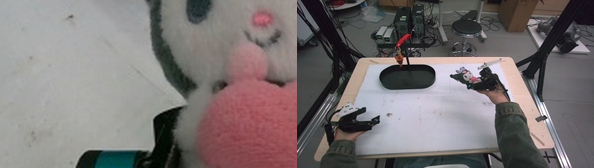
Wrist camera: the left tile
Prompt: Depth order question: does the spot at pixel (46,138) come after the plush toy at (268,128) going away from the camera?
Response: yes

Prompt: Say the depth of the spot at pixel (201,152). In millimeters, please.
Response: 59 mm

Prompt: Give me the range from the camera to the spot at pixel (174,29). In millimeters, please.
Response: 74 mm

